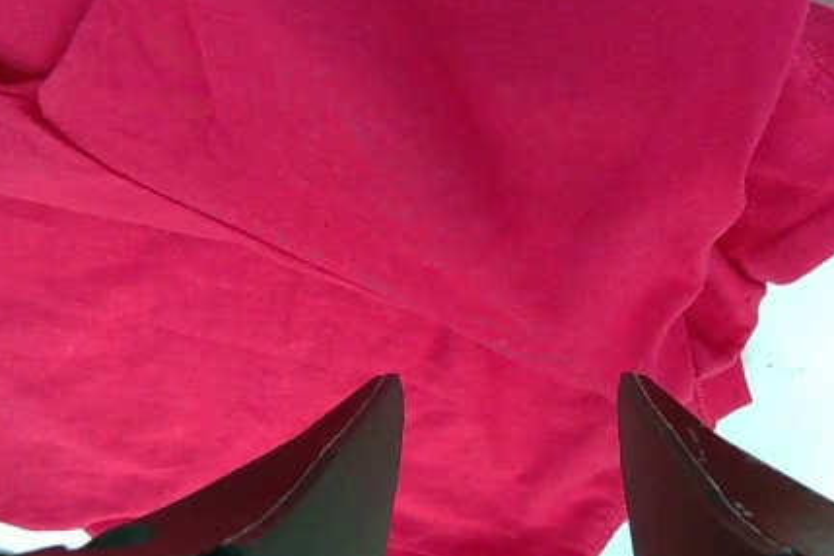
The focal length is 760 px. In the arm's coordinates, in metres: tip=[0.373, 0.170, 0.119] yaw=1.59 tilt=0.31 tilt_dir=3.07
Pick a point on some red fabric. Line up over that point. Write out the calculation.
Red fabric: pixel (275, 115)
Going straight down, the gripper lands at: (502, 220)
Offset right in the image ≈ -0.060 m
Offset up in the image ≈ 0.027 m
Image right, in the arm's axes = (cos(yaw), sin(yaw)) = (cos(1.59), sin(1.59)) = (-0.019, 1.000)
Image up, in the arm's axes = (-sin(yaw), cos(yaw)) = (-1.000, -0.019)
Move = offset right × image right + offset up × image up = -0.060 × (-0.019, 1.000) + 0.027 × (-1.000, -0.019) = (-0.026, -0.061) m
Target = tip + move = (0.373, 0.170) + (-0.026, -0.061) = (0.347, 0.109) m
Length of the move = √((-0.026)² + (-0.061)²) = 0.066 m
Lined up before moving (within 0.02 m)? 0.066 ≥ 0.02, so no
